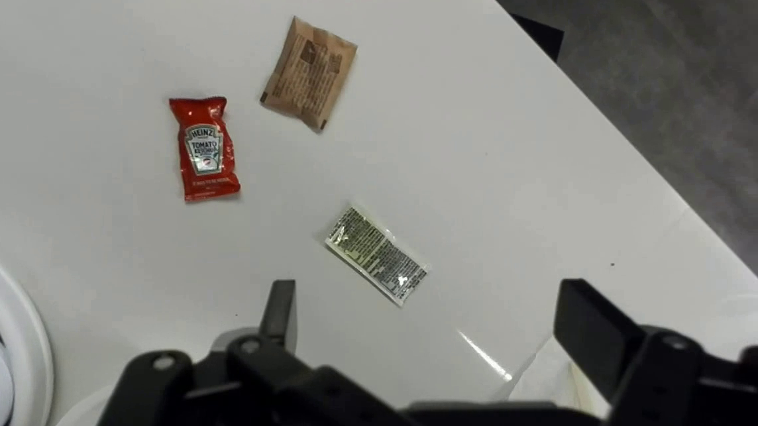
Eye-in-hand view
**Question:** how long is the silvery packet at <378, 256> actually, not in the image
**Answer:** 8.0 centimeters.

**Question:** open gripper how much for the silvery packet at <378, 256>?
**Answer:** 3.7 centimeters.

**Question:** So how far away from us is the red sachet at <205, 150> in this picture?
**Answer:** 33.4 centimeters.

**Question:** Would the brown packet at <310, 75> make it through a 11 centimeters-wide passage?
**Answer:** Yes.

**Question:** How far is the brown packet at <310, 75> from me, looking through this camera?
**Answer:** 33.6 centimeters.

**Question:** Where along the depth axis is the round tray at <19, 311>, counting from the camera?
**Answer:** 32.8 centimeters.

**Question:** Give me the direct distance from the brown packet at <310, 75> to the silvery packet at <378, 256>.
**Answer:** 13.9 centimeters.

